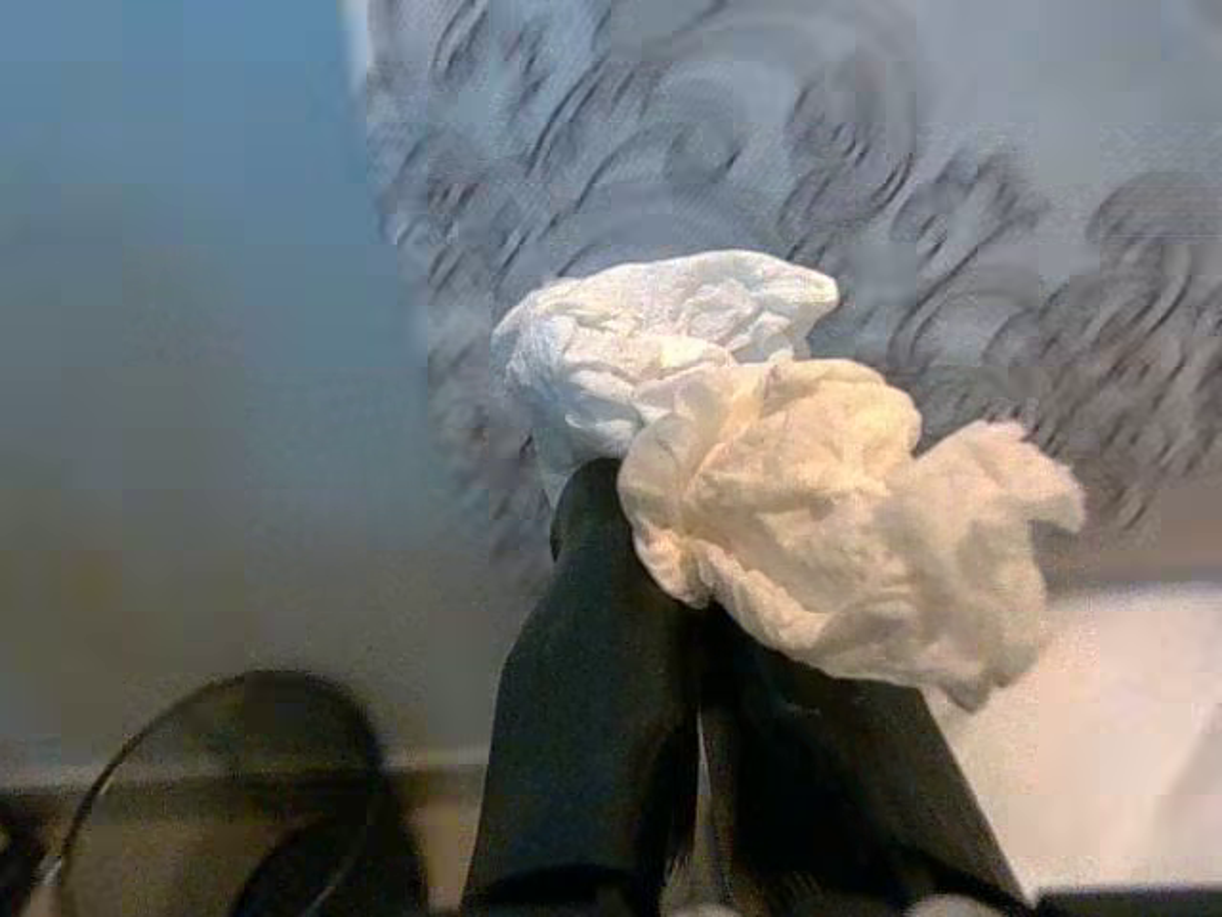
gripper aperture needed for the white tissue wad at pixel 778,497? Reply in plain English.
3.6 cm or so.
